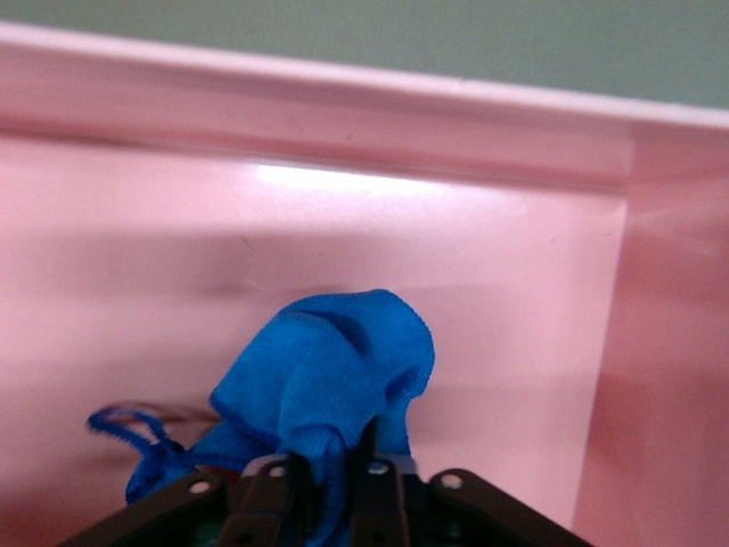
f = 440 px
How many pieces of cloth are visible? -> There is one piece of cloth.
So how far away from us is the wad at (325, 386) in this picture? [meters] A rough figure will do. Reply in plain English. -> The camera is 0.14 m from the wad at (325, 386).
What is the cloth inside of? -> A pink plastic bin
Estimate depth: pixel (175, 267). [meters] A rough figure will do. Reply in plain English. -> The camera is 0.21 m from pixel (175, 267).
So how far away from us is pixel (415, 250) in this picture? [meters] A rough figure will do. Reply in plain English. -> It's roughly 0.21 m from the lens.
Say whether pixel (400, 474) sits closer to the lens than pixel (105, 512) does. (yes/no) -> Yes.
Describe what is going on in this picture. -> A black gripper is holding a bunched-up blue cloth with a thin loop on one side. The cloth is in an otherwise empty-looking pink bin, and a plain grey-green surface shows beyond the bin's edge.
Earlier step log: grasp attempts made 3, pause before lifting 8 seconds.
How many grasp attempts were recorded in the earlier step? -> 3 attempts
